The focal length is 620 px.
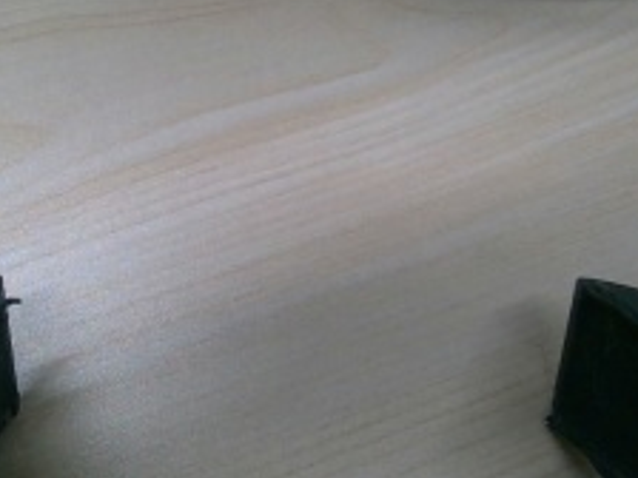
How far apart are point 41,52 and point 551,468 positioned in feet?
0.429

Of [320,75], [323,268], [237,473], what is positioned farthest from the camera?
[320,75]

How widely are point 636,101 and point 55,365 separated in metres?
0.132

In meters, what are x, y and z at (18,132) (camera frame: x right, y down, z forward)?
(-0.062, -0.022, 0.123)

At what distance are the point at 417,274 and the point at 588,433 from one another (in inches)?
1.57

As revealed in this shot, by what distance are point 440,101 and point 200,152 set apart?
0.053 metres

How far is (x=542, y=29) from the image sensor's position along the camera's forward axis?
6.11 inches

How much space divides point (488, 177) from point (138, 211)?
0.070 metres

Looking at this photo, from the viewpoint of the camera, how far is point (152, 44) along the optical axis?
0.139 meters

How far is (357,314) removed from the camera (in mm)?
111

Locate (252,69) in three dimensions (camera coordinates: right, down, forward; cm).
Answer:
(-1.5, -3.7, 13.9)

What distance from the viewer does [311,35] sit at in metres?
0.146

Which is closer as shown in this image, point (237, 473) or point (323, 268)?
point (237, 473)

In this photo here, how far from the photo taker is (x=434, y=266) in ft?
0.389

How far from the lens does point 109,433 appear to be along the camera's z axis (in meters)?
0.095

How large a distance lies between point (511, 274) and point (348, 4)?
0.250 feet

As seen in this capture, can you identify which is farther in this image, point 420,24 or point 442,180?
point 420,24

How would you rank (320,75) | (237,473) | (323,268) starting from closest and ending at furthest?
(237,473) < (323,268) < (320,75)

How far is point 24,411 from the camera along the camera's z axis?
0.095 metres

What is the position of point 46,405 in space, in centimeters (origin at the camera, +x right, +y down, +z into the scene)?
(-4.5, 2.8, 9.6)

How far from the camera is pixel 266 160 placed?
4.97 inches

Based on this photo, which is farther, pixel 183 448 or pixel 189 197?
pixel 189 197

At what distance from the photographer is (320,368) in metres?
0.105
